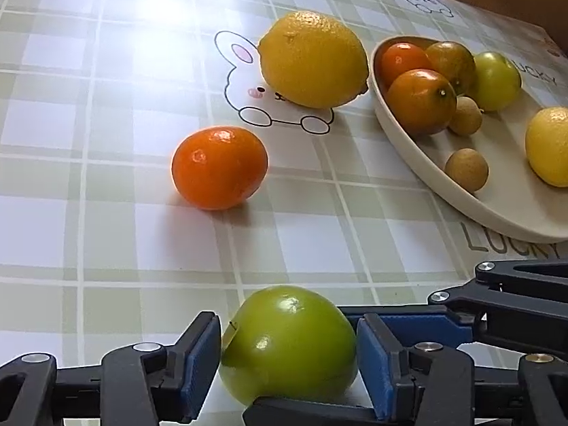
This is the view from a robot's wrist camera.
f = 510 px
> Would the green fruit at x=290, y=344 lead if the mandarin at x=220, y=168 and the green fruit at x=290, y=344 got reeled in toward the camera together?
Yes.
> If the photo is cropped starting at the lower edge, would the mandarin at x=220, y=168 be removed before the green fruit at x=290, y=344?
No.
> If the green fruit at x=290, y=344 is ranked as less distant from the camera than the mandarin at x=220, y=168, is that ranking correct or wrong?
Correct.
